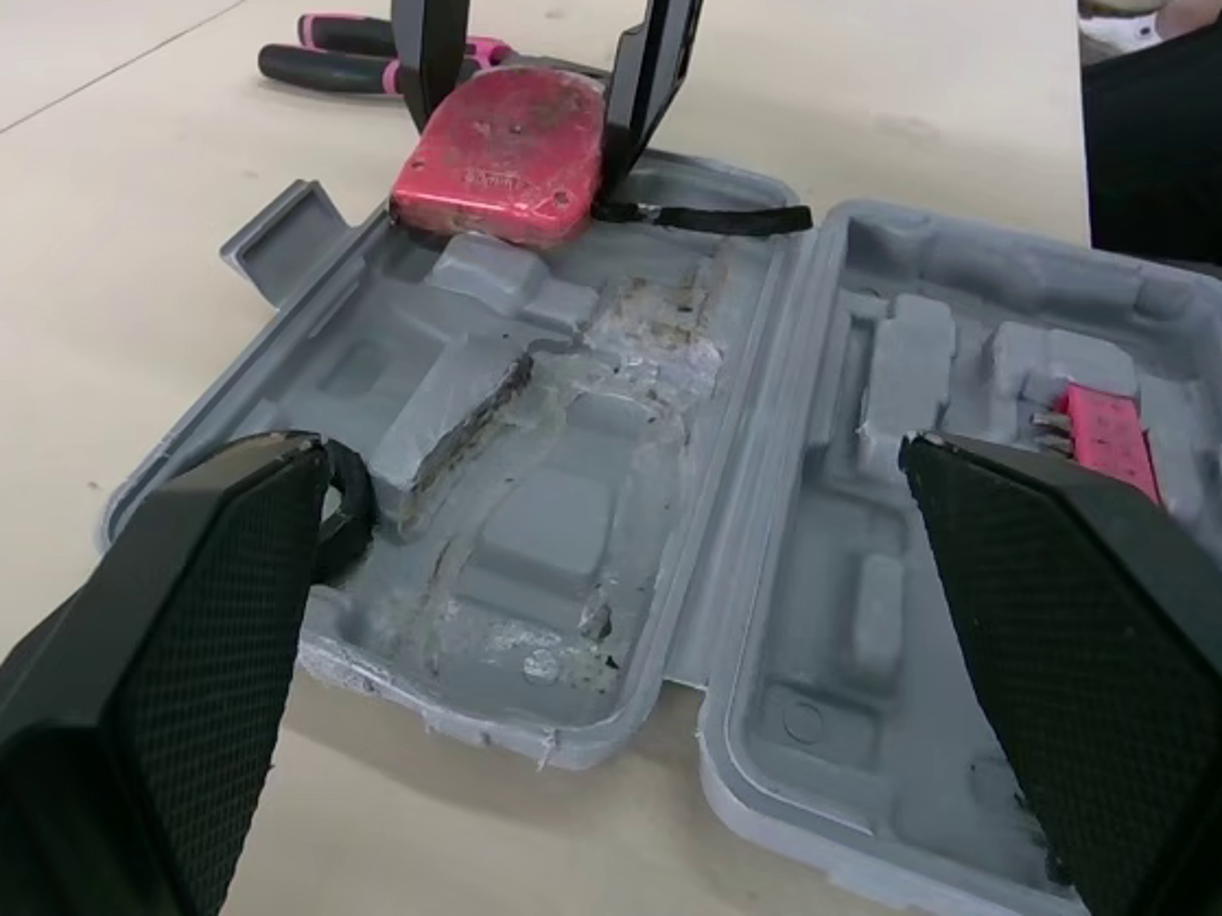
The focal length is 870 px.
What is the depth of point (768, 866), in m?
0.152
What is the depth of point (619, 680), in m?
0.166
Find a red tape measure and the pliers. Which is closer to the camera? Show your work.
Red tape measure: pixel (506, 145), depth ≈ 26.2 cm
Pliers: pixel (348, 60), depth ≈ 36.2 cm
Comparison: 26.2 < 36.2
Answer: red tape measure
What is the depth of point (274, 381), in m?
0.219
